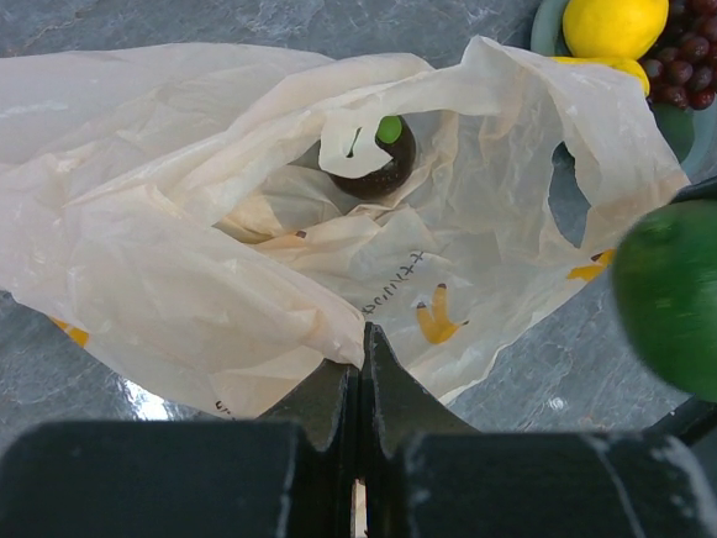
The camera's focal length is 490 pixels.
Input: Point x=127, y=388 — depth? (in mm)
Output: 311
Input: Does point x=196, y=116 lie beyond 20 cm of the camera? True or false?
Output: true
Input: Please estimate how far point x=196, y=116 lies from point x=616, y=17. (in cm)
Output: 33.6
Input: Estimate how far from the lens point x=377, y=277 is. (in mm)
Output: 349
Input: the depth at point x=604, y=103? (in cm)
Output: 21.6
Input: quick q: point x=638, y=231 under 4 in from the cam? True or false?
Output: false
